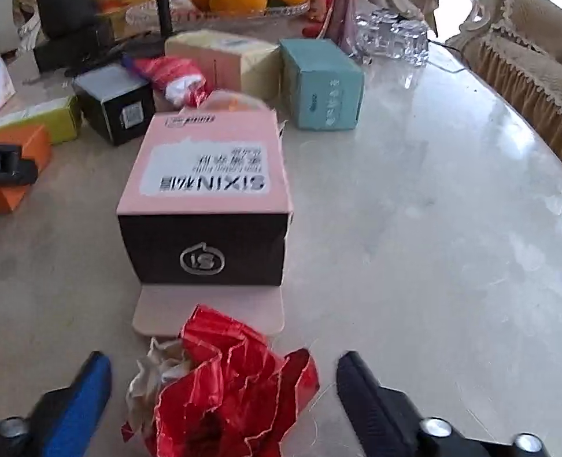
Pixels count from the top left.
From the lens, the spot at (235, 191) is about 12.6 cm away.
From the lens, the spot at (383, 3) is about 101.4 cm away.
From the lens, the spot at (115, 271) is about 15.1 cm away.
From the lens, the spot at (267, 445) is about 8.1 cm away.
From the lens, the spot at (178, 244) is about 12.5 cm away.
